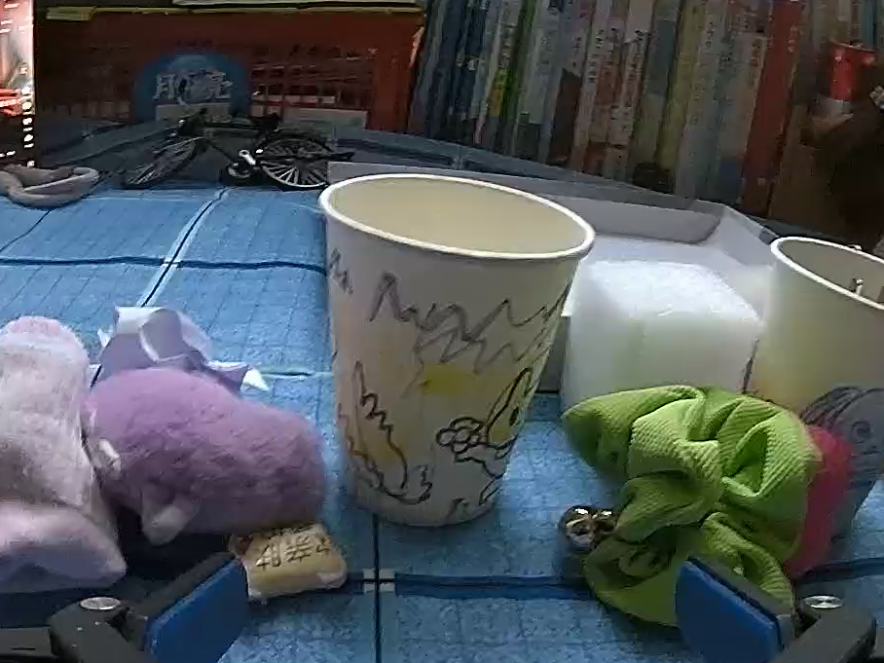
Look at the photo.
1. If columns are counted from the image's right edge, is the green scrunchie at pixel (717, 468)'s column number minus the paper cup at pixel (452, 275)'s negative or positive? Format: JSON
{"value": "negative"}
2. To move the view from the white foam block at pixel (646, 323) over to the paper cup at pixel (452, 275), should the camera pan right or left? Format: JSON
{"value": "left"}
